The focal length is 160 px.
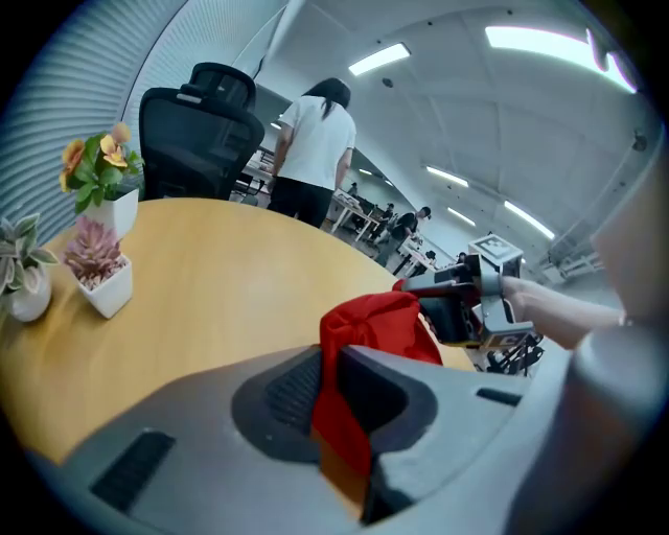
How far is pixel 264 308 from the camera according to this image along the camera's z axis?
0.198 m

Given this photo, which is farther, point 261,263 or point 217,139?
point 217,139

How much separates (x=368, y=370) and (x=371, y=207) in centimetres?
498.8

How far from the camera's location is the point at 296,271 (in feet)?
1.025

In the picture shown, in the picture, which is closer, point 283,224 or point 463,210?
point 283,224

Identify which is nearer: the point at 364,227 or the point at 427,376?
the point at 427,376

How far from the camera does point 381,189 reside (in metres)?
4.941

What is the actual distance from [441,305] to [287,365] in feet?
0.748

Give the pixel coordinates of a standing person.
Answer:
[308,141]

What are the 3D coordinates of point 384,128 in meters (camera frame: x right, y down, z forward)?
(1.329, -3.537, 3.110)

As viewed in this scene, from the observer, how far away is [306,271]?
33.3cm

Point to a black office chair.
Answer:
(200, 141)

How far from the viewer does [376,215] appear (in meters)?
4.677

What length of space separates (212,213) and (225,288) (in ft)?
0.806

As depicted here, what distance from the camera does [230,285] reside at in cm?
19.5

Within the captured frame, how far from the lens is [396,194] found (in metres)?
4.977

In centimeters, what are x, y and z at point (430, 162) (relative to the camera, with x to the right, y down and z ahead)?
(310.0, -330.8, 394.6)

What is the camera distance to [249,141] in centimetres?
40.2

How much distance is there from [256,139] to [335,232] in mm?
3481
